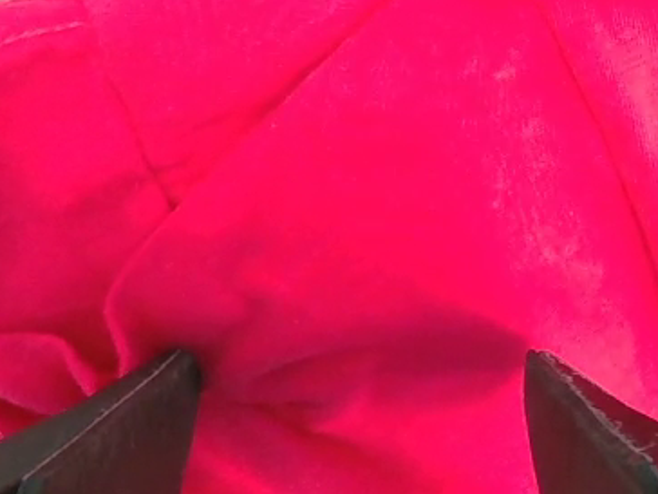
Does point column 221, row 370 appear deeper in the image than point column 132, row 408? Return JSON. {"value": true}
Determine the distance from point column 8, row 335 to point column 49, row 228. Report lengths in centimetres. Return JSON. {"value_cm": 2.1}
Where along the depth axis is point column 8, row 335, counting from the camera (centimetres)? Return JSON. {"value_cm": 13.4}
